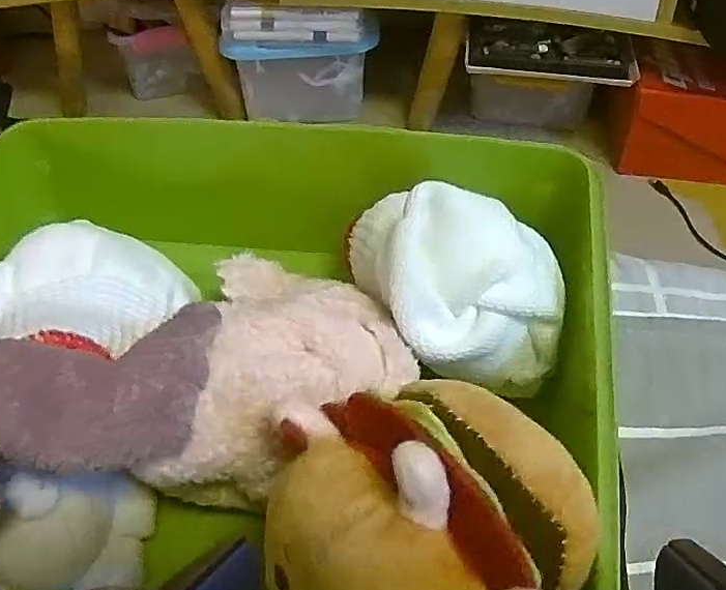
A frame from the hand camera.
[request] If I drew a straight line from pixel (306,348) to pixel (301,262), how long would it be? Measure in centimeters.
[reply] ~12.6 cm
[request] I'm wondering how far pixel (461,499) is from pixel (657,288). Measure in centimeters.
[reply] ~20.2 cm
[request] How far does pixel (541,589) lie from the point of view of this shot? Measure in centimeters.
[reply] ~16.1 cm
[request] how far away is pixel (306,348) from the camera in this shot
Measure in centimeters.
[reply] ~21.5 cm
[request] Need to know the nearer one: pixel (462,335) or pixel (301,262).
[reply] Pixel (462,335)
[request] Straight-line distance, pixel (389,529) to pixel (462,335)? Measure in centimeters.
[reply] ~9.0 cm
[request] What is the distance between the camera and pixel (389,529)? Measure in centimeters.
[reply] ~15.9 cm
